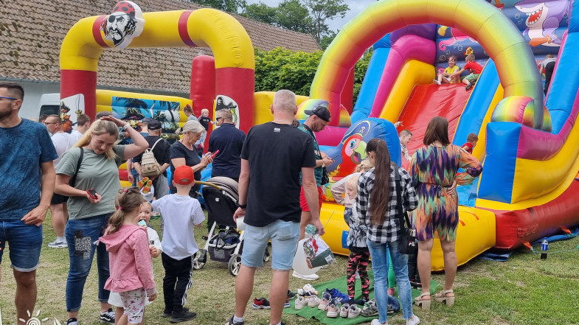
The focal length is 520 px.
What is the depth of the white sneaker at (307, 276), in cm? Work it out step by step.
Opposite edges: (292, 274), (318, 277)
Actual span across the line of sight ≈ 24.3 cm
Apparent span = √((318 - 292)² + (277 - 274)²) = 26 px
Depth = focal length × actual span / apparent span = 520 × 24.3 / 26 = 486.0 cm
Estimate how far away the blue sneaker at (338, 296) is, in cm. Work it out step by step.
Opposite edges: (326, 289), (347, 301)
Actual span across the line of sight ≈ 19.3 cm
Apparent span = √((347 - 326)² + (301 - 289)²) = 24 px
Depth = focal length × actual span / apparent span = 520 × 19.3 / 24 = 418.2 cm
